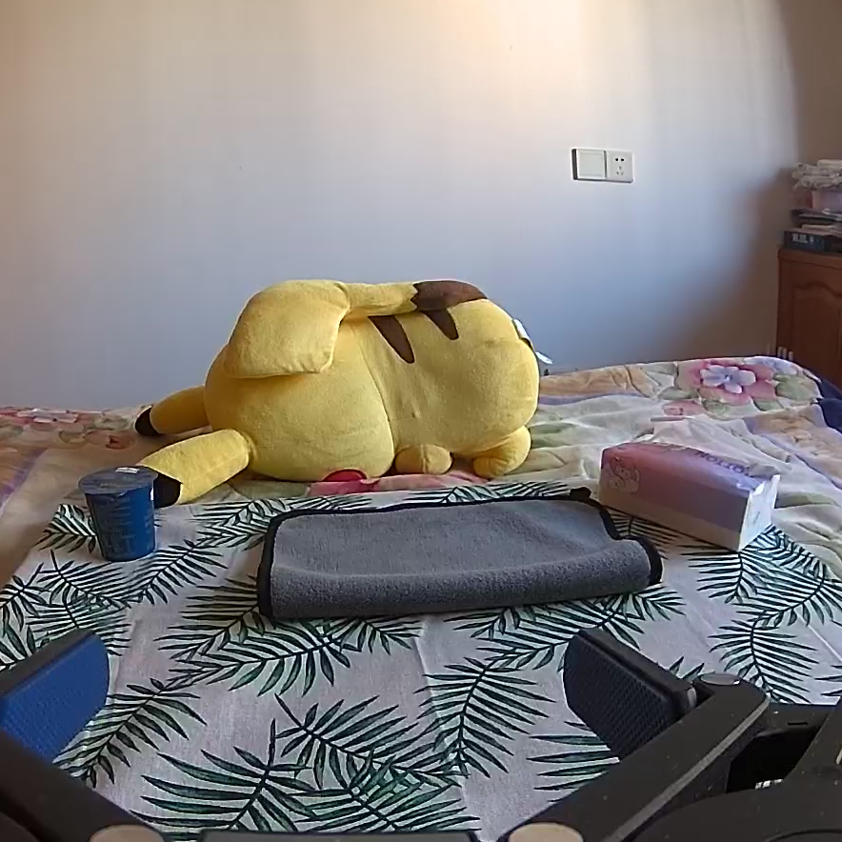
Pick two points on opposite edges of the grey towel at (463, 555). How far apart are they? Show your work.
Actual span ≈ 28.2 cm
Opposite edges: (260, 570), (642, 542)
Span in the image = √((642 - 260)² + (570 - 542)²) = 383 px
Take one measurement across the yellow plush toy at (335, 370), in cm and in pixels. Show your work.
Actual span ≈ 21.6 cm
Opposite edges: (328, 281), (343, 470)
Span in the image = √((343 - 328)² + (470 - 281)²) = 190 px
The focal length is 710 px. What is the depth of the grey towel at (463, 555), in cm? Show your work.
Depth = focal length · actual span / span in the image = 710 · 28.2 / 383 = 52.3 cm
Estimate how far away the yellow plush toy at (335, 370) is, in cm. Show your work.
Depth = focal length · actual span / span in the image = 710 · 21.6 / 190 = 80.7 cm
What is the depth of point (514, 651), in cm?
43.4
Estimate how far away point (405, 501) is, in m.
0.681
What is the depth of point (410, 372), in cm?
78.8
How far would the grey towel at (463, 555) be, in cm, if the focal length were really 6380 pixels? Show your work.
Depth = focal length · actual span / span in the image = 6380 · 28.2 / 383 = 469.8 cm
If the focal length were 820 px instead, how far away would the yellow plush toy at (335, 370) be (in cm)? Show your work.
Depth = focal length · actual span / span in the image = 820 · 21.6 / 190 = 93.2 cm
